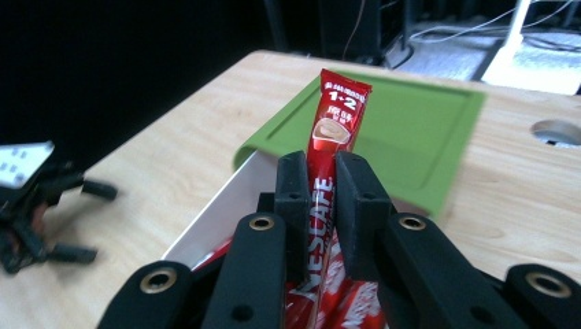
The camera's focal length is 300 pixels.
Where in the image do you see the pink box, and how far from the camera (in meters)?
Not in the image

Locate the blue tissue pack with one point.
Blue tissue pack not found

I want the one farther from the camera, pixel (59, 28) or pixel (503, 156).
pixel (59, 28)

Find a green lid and give the pixel.
(403, 130)

